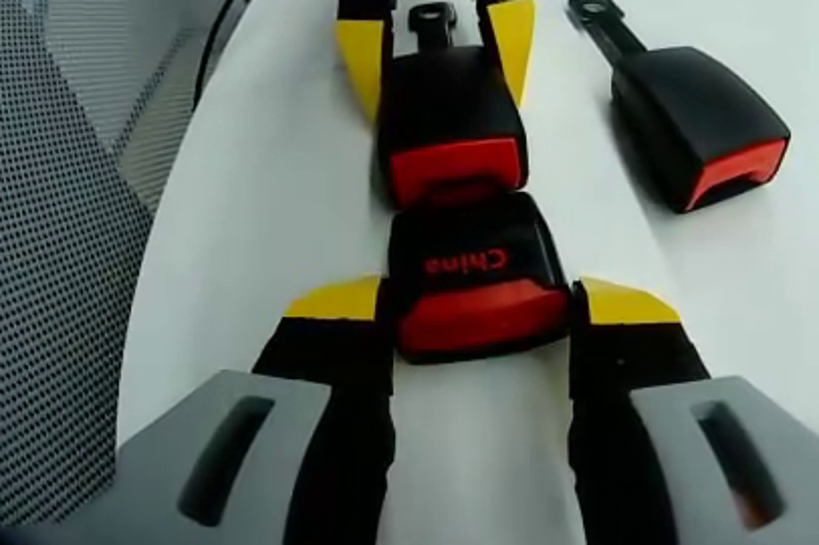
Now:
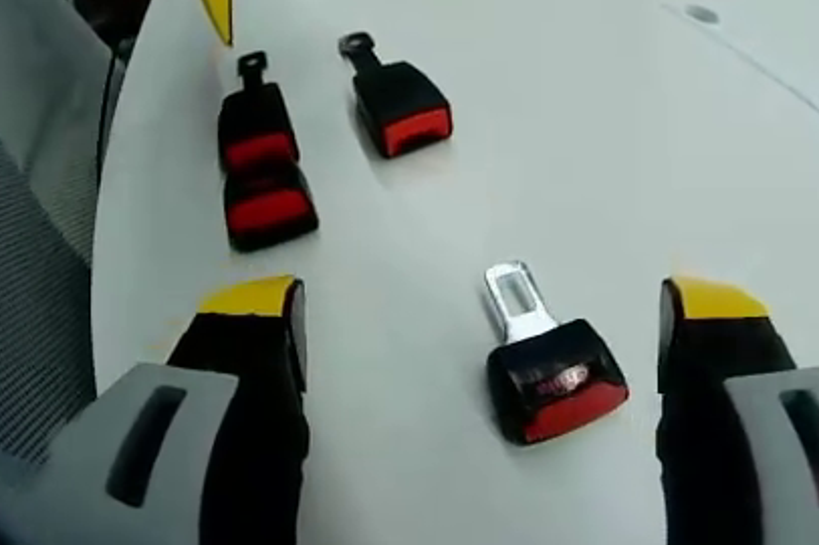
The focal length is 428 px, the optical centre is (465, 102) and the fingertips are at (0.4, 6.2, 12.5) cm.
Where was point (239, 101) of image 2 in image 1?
[408, 66]
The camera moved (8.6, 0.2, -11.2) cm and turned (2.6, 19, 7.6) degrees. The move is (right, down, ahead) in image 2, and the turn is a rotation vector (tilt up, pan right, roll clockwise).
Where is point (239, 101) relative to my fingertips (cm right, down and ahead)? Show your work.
Same point in image 1: (408, 66)
Lens distortion: too large to triangulate
Estimated depth ≈ 27.5 cm
Right of the camera ≈ -16.2 cm
Down from the camera ≈ 0.0 cm
Offset = (right, down, depth) - fingertips = (-16.2, 0.0, 27.5) - (0.4, 6.2, 12.5) = (-16.6, -6.2, 15.0) cm
Would the fingertips close on that exact spot? no
